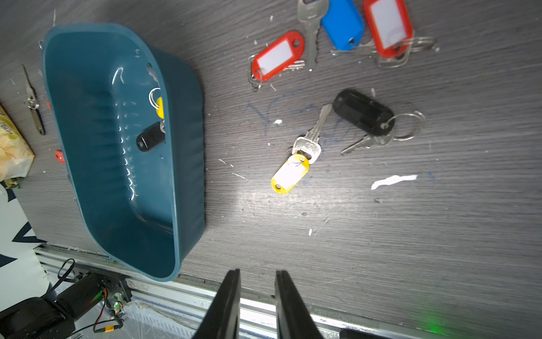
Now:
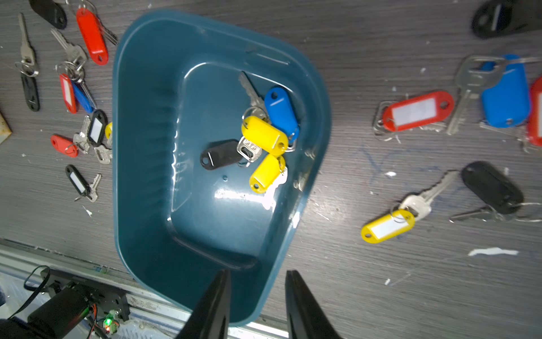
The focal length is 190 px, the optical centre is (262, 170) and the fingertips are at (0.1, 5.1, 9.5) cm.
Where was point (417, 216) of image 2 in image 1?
[311, 157]
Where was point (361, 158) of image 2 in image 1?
[251, 113]
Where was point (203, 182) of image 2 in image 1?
[146, 163]
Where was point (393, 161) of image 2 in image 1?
[276, 109]
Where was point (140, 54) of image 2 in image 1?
[62, 68]
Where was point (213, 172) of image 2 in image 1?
[149, 153]
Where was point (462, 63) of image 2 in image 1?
[298, 1]
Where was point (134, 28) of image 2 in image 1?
[44, 49]
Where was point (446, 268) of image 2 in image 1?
[357, 207]
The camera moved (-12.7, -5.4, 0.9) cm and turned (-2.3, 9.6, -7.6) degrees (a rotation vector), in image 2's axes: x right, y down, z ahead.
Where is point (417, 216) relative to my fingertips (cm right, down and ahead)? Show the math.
In image 1: (311, 157)
Lens distortion: small
With the camera's turn undone = (311, 157) rotated by (2.3, -9.6, 7.6) degrees = (280, 154)
Parallax in x = 280 − 417 = -137 px
Pixels from centre = 280 − 262 = 18 px
Depth = (focal length × move right − pixels from centre × move ahead) / parallax = (190 × (-12.7) − 18 × 0.9) / (-137) = (-2413 − 16.2) / (-137) = -2429.2 / (-137) = 17.7 cm
Right of the camera ≈ 14.5 cm
Down from the camera ≈ 4.0 cm
From the fingertips = (right, down, depth) − fingertips = (14.5, 4.0, 17.7) − (0.1, 5.1, 9.5) = (14.4, -1.1, 8.2) cm
Between the fingers? no
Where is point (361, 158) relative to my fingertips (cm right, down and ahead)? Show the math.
In image 1: (251, 113)
Lens distortion: small
With the camera's turn undone = (251, 113) rotated by (2.3, -9.6, 7.6) degrees = (227, 100)
Parallax in x = 227 − 361 = -134 px
Pixels from centre = 227 − 262 = -35 px
Depth = (focal length × move right − pixels from centre × move ahead) / parallax = (190 × (-12.7) − (-35) × 0.9) / (-134) = (-2413 − (-31.5)) / (-134) = -2381.5 / (-134) = 17.8 cm
Right of the camera = (x − centre x) × depth / focal length = (361 − 262) × 17.8 / 190 = 9.3 cm
Down from the camera = (y − centre y) × depth / focal length = (158 − 170) × 17.8 / 190 = -1.1 cm
From the fingertips = (right, down, depth) − fingertips = (9.3, -1.1, 17.8) − (0.1, 5.1, 9.5) = (9.2, -6.2, 8.3) cm
Between the fingers? no
